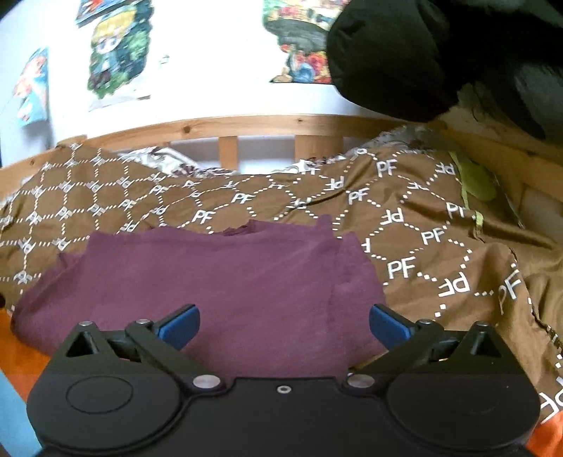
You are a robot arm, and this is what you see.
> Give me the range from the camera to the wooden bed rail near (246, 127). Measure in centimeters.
58.8 centimeters
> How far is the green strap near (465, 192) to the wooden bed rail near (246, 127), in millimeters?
493 millimeters
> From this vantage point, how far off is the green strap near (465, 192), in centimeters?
32.1 centimeters
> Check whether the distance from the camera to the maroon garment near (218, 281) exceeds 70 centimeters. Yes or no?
no
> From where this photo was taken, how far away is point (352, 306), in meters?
0.230 meters
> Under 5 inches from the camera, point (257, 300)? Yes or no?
no
